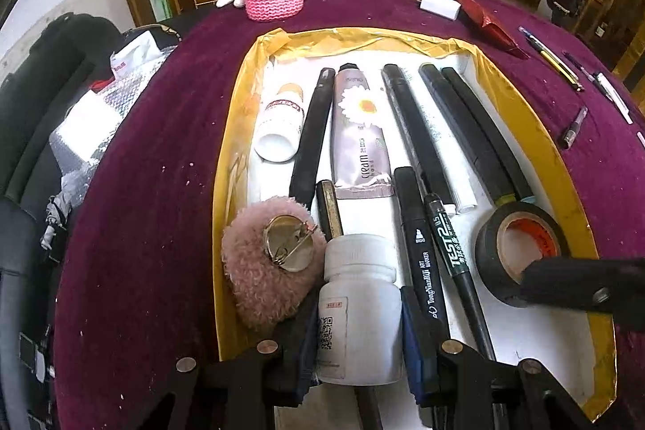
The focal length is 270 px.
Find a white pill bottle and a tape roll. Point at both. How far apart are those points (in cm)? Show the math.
White pill bottle: at (359, 349), depth: about 8.5 cm
Tape roll: at (501, 273), depth: about 12.4 cm
Offset across the image: about 7.4 cm
Depth offset = 12.4 - 8.5 = 3.9 cm
Distance = sqrt(offset across the image^2 + depth offset^2) = sqrt(7.4^2 + 3.9^2) = 8.4 cm
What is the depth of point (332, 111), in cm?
17.1
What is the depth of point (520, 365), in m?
0.064
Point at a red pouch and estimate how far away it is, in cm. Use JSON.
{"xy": [490, 31], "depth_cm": 25.6}
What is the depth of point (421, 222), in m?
0.138
